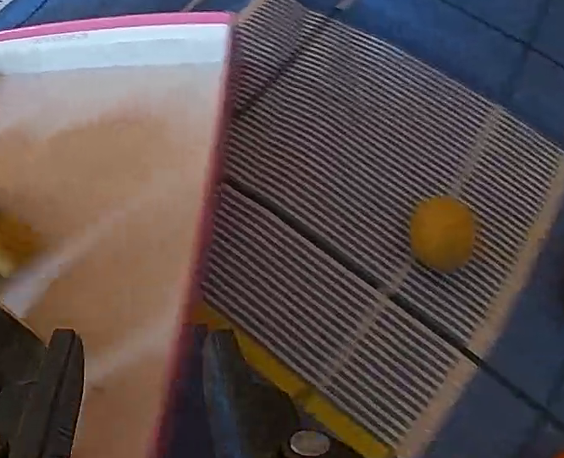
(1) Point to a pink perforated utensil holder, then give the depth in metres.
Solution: This photo doesn't show any pink perforated utensil holder.
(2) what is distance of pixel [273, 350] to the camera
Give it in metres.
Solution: 0.18 m
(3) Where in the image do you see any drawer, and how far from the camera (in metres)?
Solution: I can't see the drawer here.
